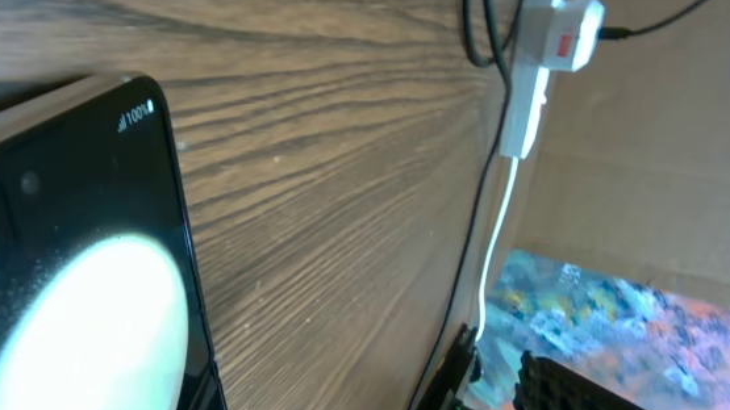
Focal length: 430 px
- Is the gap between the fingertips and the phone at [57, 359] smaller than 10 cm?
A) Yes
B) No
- A) Yes
